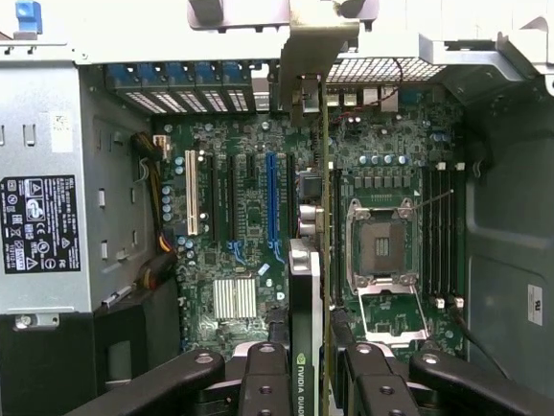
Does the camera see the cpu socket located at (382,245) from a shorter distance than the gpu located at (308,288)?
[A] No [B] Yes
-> [A] No
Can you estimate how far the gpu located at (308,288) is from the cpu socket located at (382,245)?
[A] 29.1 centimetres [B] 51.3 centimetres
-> [A] 29.1 centimetres
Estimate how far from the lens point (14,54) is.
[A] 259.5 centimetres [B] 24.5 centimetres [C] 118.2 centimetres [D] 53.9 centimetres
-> [B] 24.5 centimetres
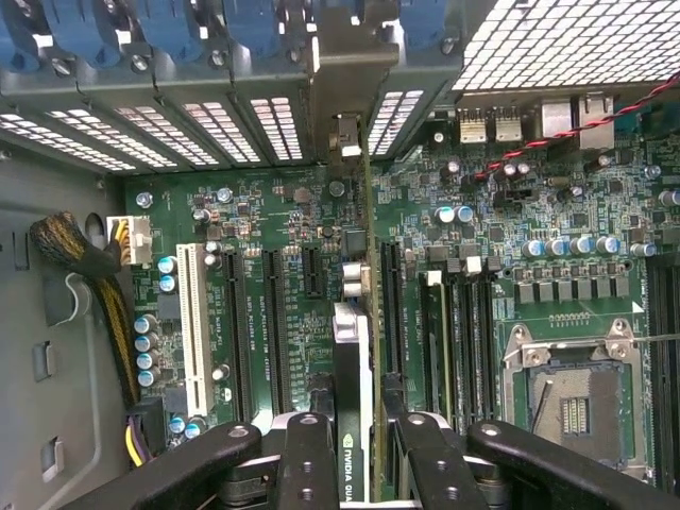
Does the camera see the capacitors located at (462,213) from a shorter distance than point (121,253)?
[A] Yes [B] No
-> [B] No
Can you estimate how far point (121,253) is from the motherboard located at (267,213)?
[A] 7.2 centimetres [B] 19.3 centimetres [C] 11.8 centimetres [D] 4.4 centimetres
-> [A] 7.2 centimetres
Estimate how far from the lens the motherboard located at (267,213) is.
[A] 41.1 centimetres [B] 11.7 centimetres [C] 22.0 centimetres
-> [C] 22.0 centimetres
